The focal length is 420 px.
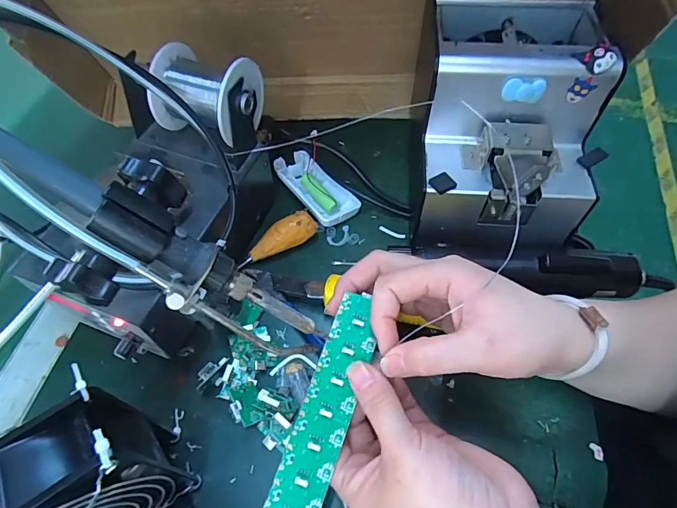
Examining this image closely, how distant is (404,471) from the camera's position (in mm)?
209

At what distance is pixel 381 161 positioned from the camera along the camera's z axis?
44.1cm

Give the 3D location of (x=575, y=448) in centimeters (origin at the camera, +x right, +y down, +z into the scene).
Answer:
(16.4, 13.5, 29.0)

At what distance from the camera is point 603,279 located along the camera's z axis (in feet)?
1.081

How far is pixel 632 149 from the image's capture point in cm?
152.8

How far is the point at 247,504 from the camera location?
27.9 centimetres

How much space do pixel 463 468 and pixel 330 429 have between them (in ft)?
0.258

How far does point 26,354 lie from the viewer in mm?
333

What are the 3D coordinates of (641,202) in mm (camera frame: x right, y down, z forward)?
(978, -166, 1375)

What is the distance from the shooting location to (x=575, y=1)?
1.088 feet

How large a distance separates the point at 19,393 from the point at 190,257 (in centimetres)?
23.5

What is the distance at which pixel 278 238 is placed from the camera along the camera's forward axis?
1.209 feet

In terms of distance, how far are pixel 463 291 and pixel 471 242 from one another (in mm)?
121

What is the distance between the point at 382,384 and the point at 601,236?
1.333 m

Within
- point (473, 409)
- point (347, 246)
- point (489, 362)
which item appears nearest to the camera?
point (489, 362)

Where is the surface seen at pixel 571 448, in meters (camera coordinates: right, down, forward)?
(0.161, 0.134, 0.290)

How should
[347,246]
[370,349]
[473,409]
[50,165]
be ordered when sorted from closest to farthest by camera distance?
[50,165] → [370,349] → [473,409] → [347,246]

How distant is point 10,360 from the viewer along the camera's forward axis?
1.095ft

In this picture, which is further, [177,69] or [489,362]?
[177,69]

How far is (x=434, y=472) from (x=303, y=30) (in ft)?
1.295

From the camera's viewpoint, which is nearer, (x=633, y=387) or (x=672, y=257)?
(x=633, y=387)

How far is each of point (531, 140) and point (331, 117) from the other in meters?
0.238

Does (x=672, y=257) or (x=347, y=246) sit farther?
(x=672, y=257)
